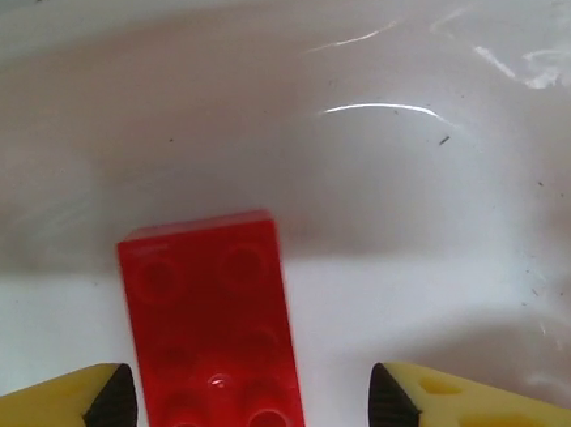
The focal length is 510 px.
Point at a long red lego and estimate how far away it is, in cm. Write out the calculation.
Location: (213, 371)
Endpoints: (141, 383), (294, 361)
Size in the image = √((294 - 141)² + (383 - 361)²) = 155 px
True size ≈ 3.0 cm
Distance from the camera = focal length × true size / size in the image = 510 × 3.0 / 155 = 9.9 cm
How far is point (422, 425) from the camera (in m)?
0.068
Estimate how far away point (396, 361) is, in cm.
12.0
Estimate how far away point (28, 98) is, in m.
0.114
